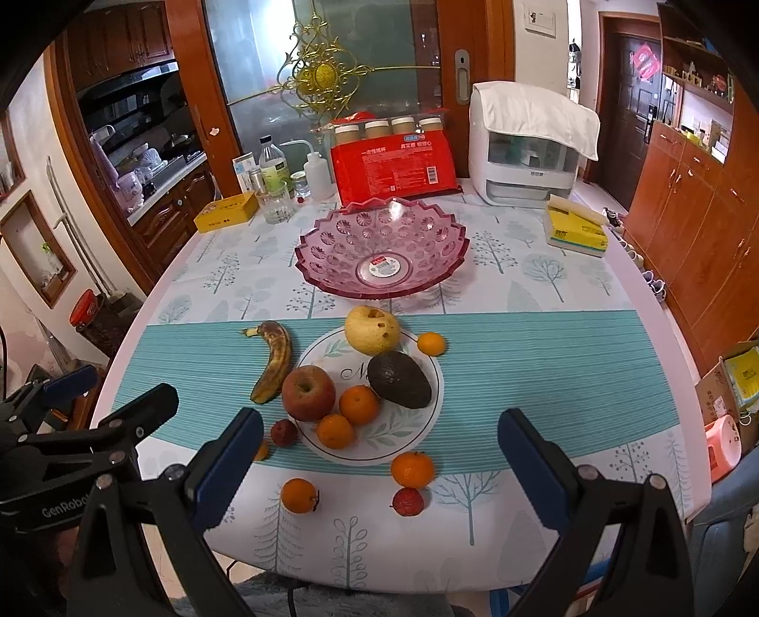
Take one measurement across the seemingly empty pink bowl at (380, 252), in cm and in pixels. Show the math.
True size ≈ 27.2 cm
Opposite edges: (295, 254), (469, 243)
Size in pixels = √((469 − 295)² + (254 − 243)²) = 174 px
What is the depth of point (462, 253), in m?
0.41
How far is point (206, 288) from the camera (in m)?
0.53
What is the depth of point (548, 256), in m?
0.49
